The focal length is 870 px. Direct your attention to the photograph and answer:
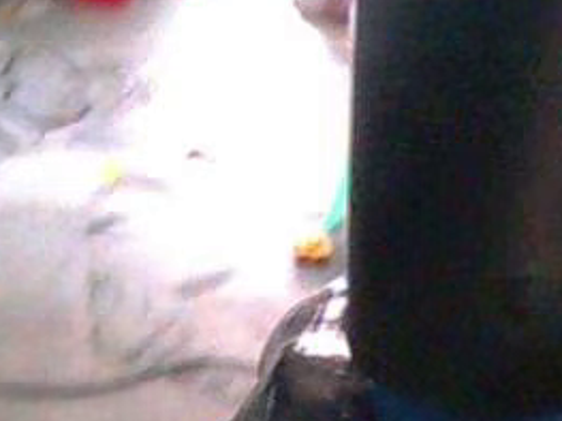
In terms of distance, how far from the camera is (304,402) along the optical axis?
0.07 m

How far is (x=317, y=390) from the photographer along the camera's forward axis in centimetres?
7.0

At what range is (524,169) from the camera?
5.7cm

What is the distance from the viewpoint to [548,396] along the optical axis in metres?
0.06

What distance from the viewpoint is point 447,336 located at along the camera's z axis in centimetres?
6.2

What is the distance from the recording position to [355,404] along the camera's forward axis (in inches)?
2.70

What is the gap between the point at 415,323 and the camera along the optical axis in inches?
2.50
